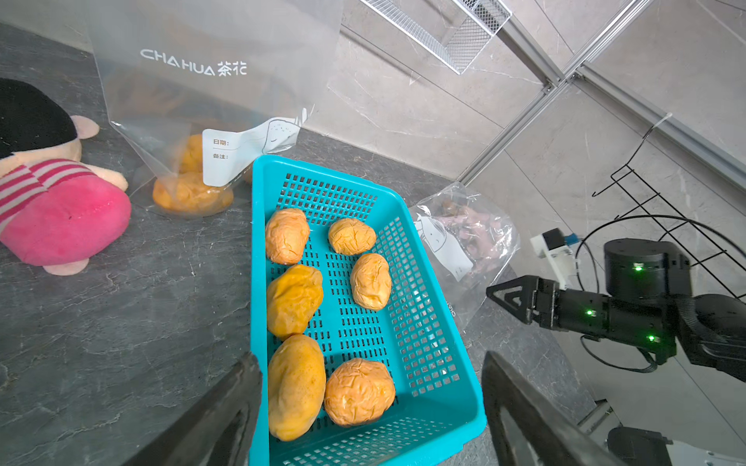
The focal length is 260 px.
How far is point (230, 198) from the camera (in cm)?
36.5
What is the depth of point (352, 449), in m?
0.251
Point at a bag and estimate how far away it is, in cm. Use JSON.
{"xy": [213, 72], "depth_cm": 22.6}
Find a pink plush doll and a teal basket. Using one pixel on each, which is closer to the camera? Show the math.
Pink plush doll: at (66, 207), depth ~ 24.5 cm
Teal basket: at (408, 335), depth ~ 39.3 cm
Comparison: 24.5 < 39.3
Answer: pink plush doll
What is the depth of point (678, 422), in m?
0.561
